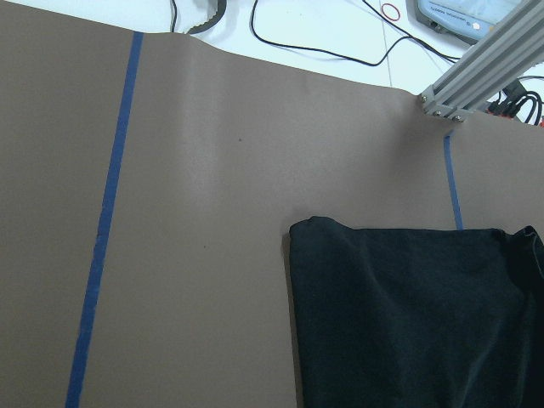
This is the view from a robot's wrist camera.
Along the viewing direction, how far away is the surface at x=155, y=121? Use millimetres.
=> 404 mm from the camera.
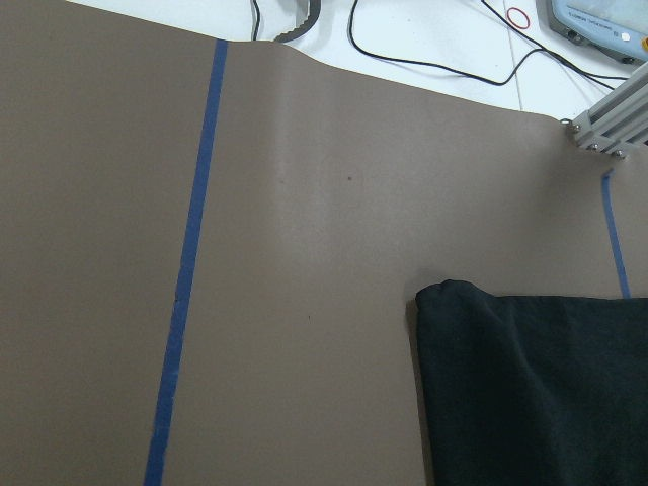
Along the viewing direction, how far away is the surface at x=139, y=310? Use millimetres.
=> 312 mm from the camera.
